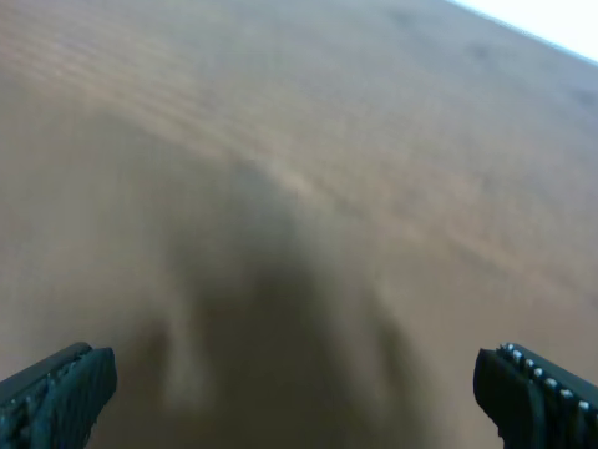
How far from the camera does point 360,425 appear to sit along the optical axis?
162mm

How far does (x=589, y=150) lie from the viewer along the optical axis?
34.0 cm

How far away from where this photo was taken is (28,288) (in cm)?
15.7

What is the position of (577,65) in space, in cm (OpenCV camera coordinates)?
(30.5, -17.4, 43.9)

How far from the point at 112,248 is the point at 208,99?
0.115m

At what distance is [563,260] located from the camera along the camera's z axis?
0.251 meters

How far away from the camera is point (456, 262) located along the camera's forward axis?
0.225m

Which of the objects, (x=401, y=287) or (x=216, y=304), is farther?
(x=401, y=287)

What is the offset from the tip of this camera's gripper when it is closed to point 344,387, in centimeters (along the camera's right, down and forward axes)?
(2.0, 3.4, 7.4)

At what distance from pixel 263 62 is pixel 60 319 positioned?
20.9cm

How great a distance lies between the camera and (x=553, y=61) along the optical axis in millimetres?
427

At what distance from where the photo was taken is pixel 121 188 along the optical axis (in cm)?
19.4

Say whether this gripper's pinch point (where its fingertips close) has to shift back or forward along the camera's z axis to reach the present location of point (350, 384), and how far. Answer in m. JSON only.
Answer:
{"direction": "forward", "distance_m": 0.075}

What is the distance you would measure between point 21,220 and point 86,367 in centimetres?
11.3

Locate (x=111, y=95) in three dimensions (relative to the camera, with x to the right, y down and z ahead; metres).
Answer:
(-0.106, -0.073, 0.227)

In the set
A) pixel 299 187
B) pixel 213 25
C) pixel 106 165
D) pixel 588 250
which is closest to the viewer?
pixel 106 165

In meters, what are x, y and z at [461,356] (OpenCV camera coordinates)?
(0.078, 0.063, 0.192)

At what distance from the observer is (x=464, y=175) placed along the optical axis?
0.272 meters

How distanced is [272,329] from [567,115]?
0.350 m

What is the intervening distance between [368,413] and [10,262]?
0.157 metres

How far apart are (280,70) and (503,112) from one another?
192 millimetres

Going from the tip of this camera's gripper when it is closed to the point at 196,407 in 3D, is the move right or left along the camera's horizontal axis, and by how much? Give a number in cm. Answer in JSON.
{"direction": "left", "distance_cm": 3.7}

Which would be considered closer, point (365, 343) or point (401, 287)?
point (365, 343)

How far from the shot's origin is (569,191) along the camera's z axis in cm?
29.6

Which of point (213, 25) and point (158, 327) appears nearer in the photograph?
point (158, 327)

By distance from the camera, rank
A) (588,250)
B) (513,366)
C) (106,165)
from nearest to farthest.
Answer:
(513,366) → (106,165) → (588,250)

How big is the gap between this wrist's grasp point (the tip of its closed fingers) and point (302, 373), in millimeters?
77
